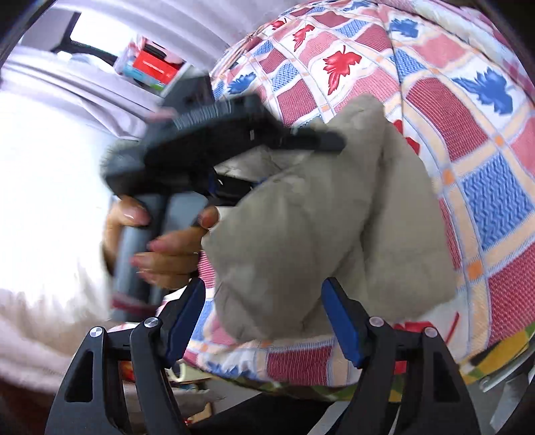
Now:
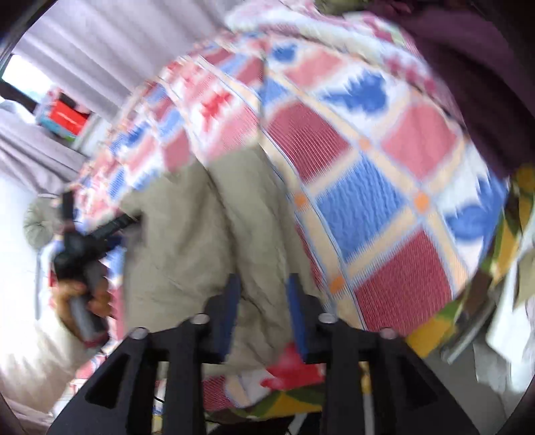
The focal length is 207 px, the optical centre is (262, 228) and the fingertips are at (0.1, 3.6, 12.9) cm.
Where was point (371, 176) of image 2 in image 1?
[506, 173]
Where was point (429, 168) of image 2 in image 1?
out of view
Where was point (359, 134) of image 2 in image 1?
[493, 127]
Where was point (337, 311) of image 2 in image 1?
[470, 295]
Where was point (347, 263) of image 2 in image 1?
[485, 250]
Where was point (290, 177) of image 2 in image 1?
[440, 152]
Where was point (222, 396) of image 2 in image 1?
[321, 371]
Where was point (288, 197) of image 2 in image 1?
[438, 172]
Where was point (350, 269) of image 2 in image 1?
[487, 257]
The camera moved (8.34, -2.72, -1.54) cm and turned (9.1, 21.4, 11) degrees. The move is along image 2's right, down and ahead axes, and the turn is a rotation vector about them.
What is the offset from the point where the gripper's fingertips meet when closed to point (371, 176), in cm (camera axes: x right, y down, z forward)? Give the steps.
In image 1: (506, 173)
Lens distortion: too large to triangulate
Depth by eye ≈ 21.7 cm
Right of the camera ≈ 13.1 cm
Down from the camera ≈ -6.2 cm
Offset = (right, down, depth) - fingertips = (13.1, -6.2, 21.7) - (0.1, 3.6, 12.9) = (13.0, -9.8, 8.8) cm
Between the fingers? no
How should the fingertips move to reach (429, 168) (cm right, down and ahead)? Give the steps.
In image 1: out of view, so can't triangulate
Depth by eye ≈ 17.6 cm
Right of the camera ≈ 19.7 cm
Down from the camera ≈ -7.1 cm
Offset = (right, down, depth) - fingertips = (19.7, -7.1, 17.6) - (0.1, 3.6, 12.9) = (19.6, -10.7, 4.7) cm
Between the fingers? no
